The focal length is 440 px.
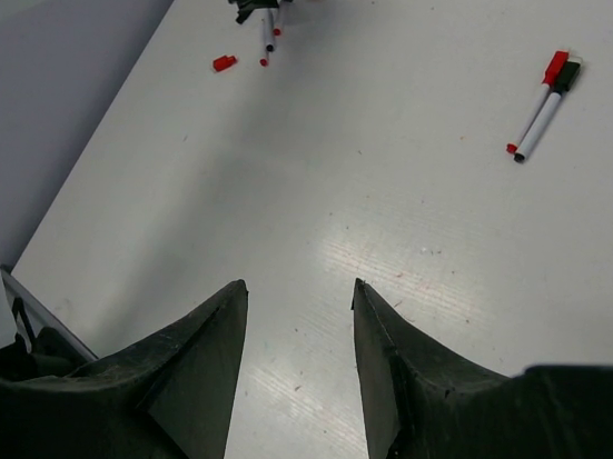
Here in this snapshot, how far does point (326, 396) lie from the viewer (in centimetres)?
40.2

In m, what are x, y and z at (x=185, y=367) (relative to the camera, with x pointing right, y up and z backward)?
(-0.023, -0.026, -0.082)

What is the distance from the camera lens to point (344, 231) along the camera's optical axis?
455 mm

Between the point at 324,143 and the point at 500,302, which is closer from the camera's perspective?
the point at 500,302

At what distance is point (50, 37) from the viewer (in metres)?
0.68

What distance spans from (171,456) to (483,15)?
0.53m

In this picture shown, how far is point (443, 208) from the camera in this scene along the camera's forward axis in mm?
415

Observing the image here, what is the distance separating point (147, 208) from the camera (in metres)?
0.61

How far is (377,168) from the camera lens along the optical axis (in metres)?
0.46

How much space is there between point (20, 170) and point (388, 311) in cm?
77.5

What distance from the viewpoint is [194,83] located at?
665 millimetres

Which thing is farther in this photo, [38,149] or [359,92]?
[38,149]

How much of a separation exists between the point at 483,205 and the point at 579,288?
0.10 metres

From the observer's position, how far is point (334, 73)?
0.54m

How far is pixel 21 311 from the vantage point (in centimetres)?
65.1

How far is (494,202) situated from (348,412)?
0.23 m

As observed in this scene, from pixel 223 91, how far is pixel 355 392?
0.45 m

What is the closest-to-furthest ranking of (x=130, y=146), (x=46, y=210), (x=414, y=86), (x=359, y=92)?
1. (x=414, y=86)
2. (x=359, y=92)
3. (x=130, y=146)
4. (x=46, y=210)

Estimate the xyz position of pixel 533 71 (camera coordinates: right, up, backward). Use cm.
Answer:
(22.1, 15.4, -42.2)

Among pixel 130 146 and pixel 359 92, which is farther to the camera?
pixel 130 146

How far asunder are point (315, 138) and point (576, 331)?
1.085 feet

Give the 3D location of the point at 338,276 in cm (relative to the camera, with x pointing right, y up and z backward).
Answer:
(3.3, -4.7, -44.0)

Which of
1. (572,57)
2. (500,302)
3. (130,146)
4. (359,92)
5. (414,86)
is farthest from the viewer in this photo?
(130,146)
